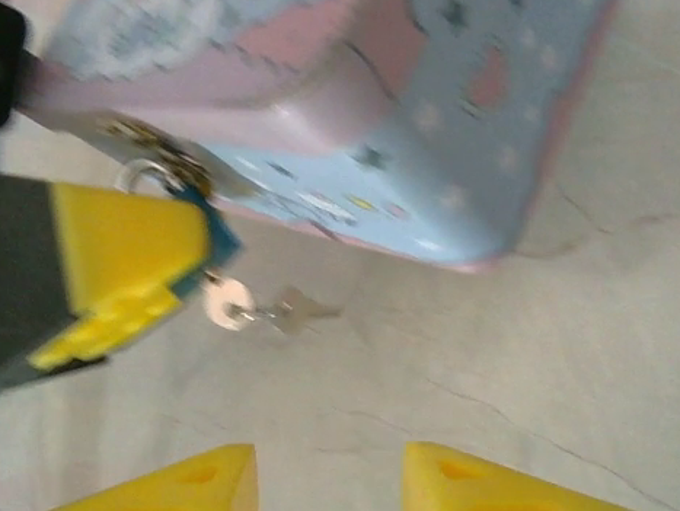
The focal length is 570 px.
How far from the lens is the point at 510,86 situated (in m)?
0.124

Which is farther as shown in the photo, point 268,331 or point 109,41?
point 268,331

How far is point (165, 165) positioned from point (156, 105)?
37 mm

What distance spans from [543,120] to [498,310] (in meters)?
0.073

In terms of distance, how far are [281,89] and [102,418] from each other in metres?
0.378

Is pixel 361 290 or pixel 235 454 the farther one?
pixel 361 290

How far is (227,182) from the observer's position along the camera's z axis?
0.529 feet

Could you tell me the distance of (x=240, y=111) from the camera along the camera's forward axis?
105 mm

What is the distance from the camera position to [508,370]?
185mm

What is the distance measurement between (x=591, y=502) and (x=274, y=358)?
0.686 ft

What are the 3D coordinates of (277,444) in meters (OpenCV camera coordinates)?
(-0.029, 0.088, 0.264)

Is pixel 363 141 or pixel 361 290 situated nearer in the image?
pixel 363 141

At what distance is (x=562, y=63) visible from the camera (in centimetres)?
13.6

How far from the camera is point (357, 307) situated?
233 millimetres

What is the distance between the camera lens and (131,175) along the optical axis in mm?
169

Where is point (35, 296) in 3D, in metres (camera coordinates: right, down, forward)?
(-0.078, 0.010, 0.142)

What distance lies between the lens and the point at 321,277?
0.250 m

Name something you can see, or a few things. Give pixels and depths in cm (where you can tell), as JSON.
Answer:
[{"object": "key", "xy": [284, 307]}, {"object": "tin", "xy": [441, 80], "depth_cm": 11.0}, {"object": "padlock", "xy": [217, 232], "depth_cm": 15.9}]
